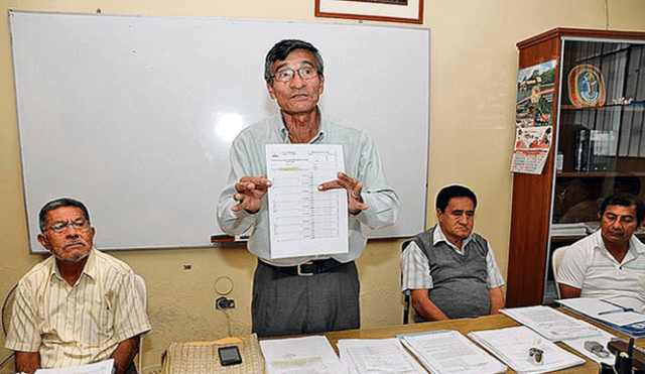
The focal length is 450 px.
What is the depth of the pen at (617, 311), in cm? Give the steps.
Opposite edges: (598, 313), (632, 309)
True span across the line of sight ≈ 14.2 cm
Apparent span = √((632 − 598)² + (313 − 309)²) = 34 px
Depth = focal length × true span ÷ apparent span = 450 × 14.2 ÷ 34 = 187.9 cm
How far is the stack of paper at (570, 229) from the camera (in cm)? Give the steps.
Opposite edges: (550, 229), (596, 229)
True span across the line of sight ≈ 29.0 cm
Apparent span = 596 − 550 = 46 px
Depth = focal length × true span ÷ apparent span = 450 × 29.0 ÷ 46 = 283.7 cm
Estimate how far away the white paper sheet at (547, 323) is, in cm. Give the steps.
Opposite edges: (500, 312), (605, 332)
True span across the line of sight ≈ 41.3 cm
Apparent span = √((605 − 500)² + (332 − 312)²) = 107 px
Depth = focal length × true span ÷ apparent span = 450 × 41.3 ÷ 107 = 173.7 cm
